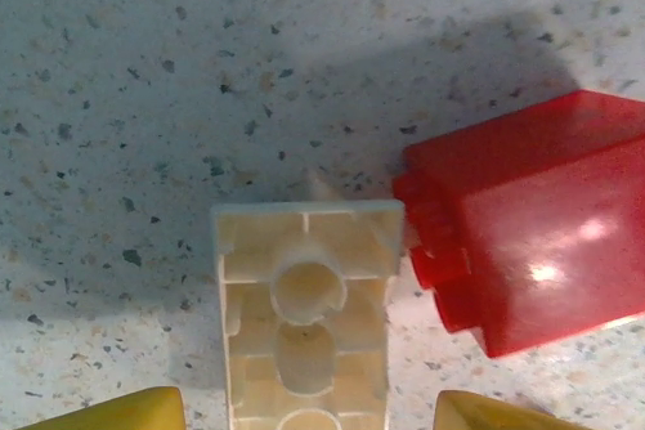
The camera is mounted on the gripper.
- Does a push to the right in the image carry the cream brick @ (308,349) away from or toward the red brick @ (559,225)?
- toward
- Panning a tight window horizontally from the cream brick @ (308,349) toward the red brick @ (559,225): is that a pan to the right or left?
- right
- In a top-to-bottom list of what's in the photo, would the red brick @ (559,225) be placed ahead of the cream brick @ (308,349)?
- yes
